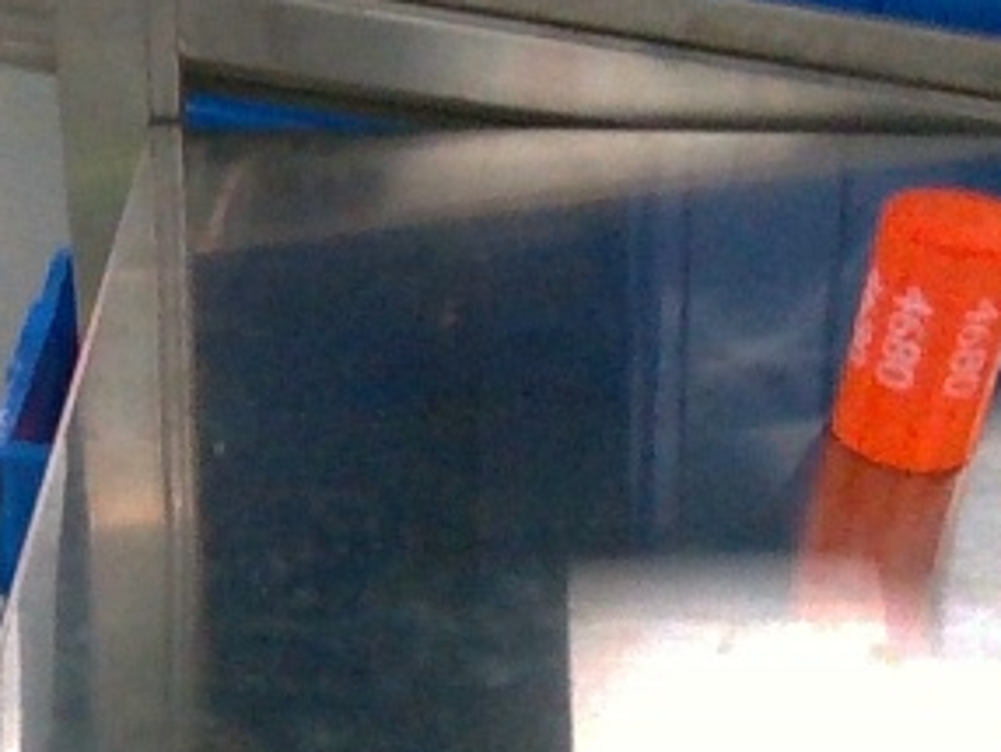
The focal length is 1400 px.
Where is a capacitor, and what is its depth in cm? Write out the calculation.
Pixel: (932, 327)
Edges: (883, 468), (973, 192)
Size in pixels = √((973 - 883)² + (468 - 192)²) = 290 px
Actual size ≈ 9.5 cm
Depth = focal length × actual size / size in pixels = 1400 × 9.5 / 290 = 45.9 cm
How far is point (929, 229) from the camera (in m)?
0.438
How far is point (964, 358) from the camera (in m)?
0.442
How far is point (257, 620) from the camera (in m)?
0.395
